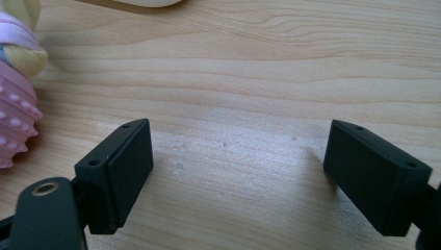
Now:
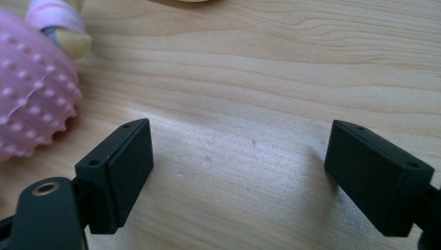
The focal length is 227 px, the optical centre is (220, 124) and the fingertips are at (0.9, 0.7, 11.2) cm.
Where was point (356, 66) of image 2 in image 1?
[322, 60]
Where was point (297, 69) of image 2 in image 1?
[265, 67]
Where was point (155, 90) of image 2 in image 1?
[123, 100]
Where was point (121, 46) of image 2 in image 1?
[85, 57]
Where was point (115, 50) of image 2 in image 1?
[79, 62]
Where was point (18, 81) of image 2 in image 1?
out of view
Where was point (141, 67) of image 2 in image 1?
[107, 77]
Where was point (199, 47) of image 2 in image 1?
[165, 52]
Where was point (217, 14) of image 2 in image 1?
[183, 17]
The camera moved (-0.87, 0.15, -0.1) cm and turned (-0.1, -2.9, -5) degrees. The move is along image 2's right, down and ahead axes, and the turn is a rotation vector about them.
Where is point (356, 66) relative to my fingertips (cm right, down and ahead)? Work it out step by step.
Match in image 1: (322, 60)
Lens distortion: small
Without the rotation = (322, 60) rotated by (0.1, 2.9, 5) degrees = (342, 68)
Shift in x = 342 - 356 = -14 px
Pixels from centre = 342 - 220 = 122 px
Depth = (focal length × move right - pixels from centre × move ahead) / shift = (227 × (-0.87) - 122 × (-0.1)) / (-14) = (-197.49 - (-12.2)) / (-14) = -185.29 / (-14) = 13.2 cm
Right of the camera = (x - centre x) × depth / focal length = (356 - 220) × 13.2 / 227 = 7.9 cm
Down from the camera = (y - centre y) × depth / focal length = (66 - 124) × 13.2 / 227 = -3.4 cm
From the fingertips = (right, down, depth) - fingertips = (7.9, -3.4, 13.2) - (0.9, 0.7, 11.2) = (7.0, -4.1, 2.0) cm
Between the fingers? no
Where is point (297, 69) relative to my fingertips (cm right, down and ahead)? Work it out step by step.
Match in image 1: (265, 67)
Lens distortion: small
Without the rotation = (265, 67) rotated by (0.1, 2.9, 5) degrees = (282, 71)
Shift in x = 282 - 297 = -15 px
Pixels from centre = 282 - 220 = 62 px
Depth = (focal length × move right - pixels from centre × move ahead) / shift = (227 × (-0.87) - 62 × (-0.1)) / (-15) = (-197.49 - (-6.2)) / (-15) = -191.29 / (-15) = 12.8 cm
Right of the camera = (x - centre x) × depth / focal length = (297 - 220) × 12.8 / 227 = 4.3 cm
Down from the camera = (y - centre y) × depth / focal length = (69 - 124) × 12.8 / 227 = -3.1 cm
From the fingertips = (right, down, depth) - fingertips = (4.3, -3.1, 12.8) - (0.9, 0.7, 11.2) = (3.4, -3.8, 1.6) cm
Between the fingers? no
